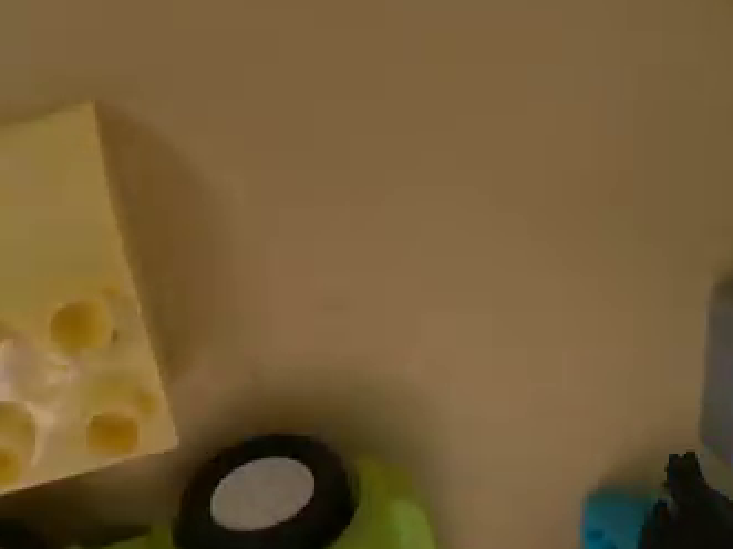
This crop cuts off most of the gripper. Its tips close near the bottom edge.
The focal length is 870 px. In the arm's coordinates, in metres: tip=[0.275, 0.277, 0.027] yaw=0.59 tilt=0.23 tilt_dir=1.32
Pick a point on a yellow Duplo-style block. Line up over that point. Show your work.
Yellow Duplo-style block: pixel (9, 295)
Going straight down, the gripper lands at: (211, 323)
Error right in the image: about -0.030 m
Error up in the image: about 0.015 m
Image right, in the arm's axes = (cos(yaw), sin(yaw)) = (cos(0.59), sin(0.59)) = (0.831, 0.556)
Image up, in the arm's axes = (-sin(yaw), cos(yaw)) = (-0.556, 0.831)
Move = error right * image right + error up * image up = -0.030 * (0.831, 0.556) + 0.015 * (-0.556, 0.831) = (-0.033, -0.004) m
Target = tip + move = (0.275, 0.277) + (-0.033, -0.004) = (0.242, 0.273) m
Length of the move = sqrt((-0.033)^2 + (-0.004)^2) = 0.033 m
Lined up before the move (within 0.02 m)? 0.033 >= 0.02, so no
